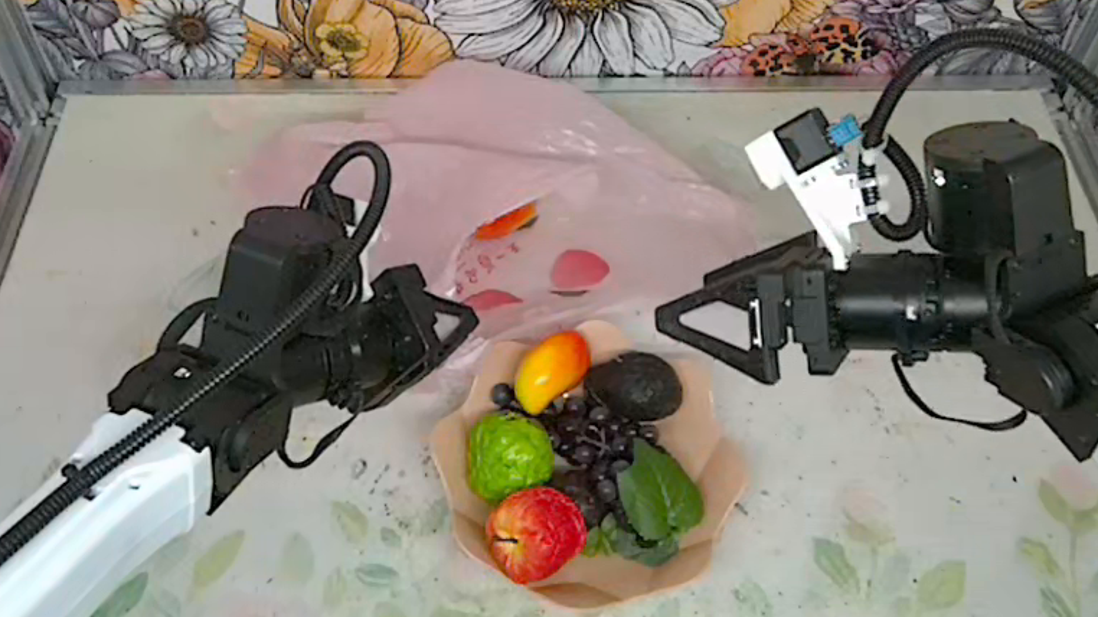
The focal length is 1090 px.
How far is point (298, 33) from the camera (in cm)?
123.8
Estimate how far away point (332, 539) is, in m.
0.906
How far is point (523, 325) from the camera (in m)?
0.980
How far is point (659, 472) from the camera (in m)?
0.864
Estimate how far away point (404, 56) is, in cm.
126.6
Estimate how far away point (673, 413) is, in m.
0.925
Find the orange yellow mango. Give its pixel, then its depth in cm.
(552, 366), 92.0 cm
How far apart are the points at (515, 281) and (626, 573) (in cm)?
30.9
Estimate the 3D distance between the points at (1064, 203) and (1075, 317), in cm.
6.6
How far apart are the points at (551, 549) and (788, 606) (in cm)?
21.1
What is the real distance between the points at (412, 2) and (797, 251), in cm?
67.3
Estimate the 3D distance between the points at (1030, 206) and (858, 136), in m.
0.111
